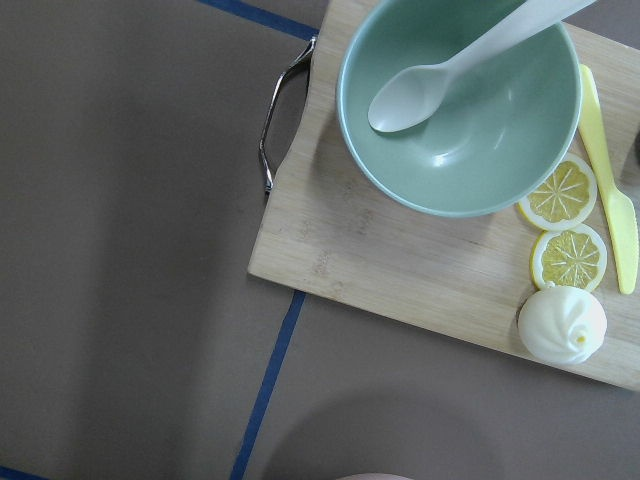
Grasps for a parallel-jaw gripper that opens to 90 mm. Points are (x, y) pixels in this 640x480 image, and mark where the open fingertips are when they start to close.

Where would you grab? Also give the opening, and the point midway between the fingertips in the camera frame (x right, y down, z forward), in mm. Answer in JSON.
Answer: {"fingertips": [[524, 369], [582, 273]], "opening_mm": 82, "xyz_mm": [171, 62, 341]}

